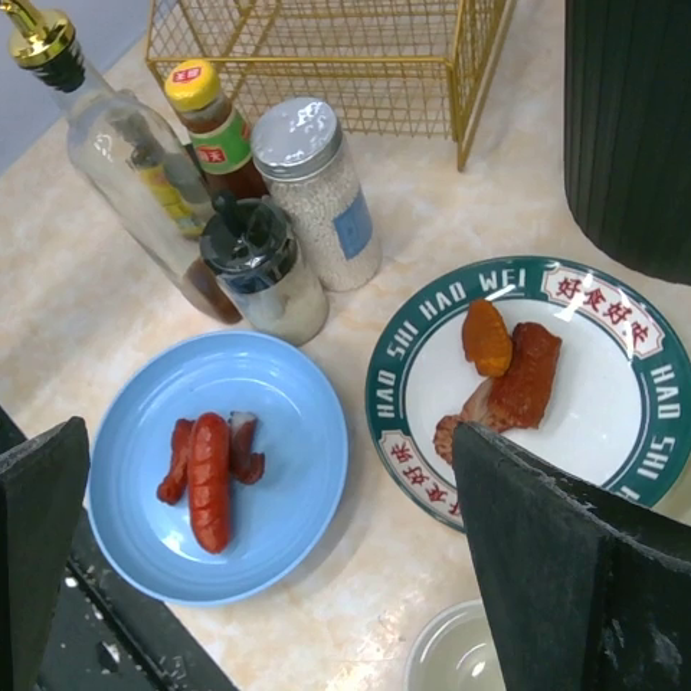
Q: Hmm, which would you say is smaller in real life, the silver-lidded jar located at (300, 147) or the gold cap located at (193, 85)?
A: the gold cap
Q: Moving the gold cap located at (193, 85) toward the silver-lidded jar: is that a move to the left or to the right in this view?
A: right
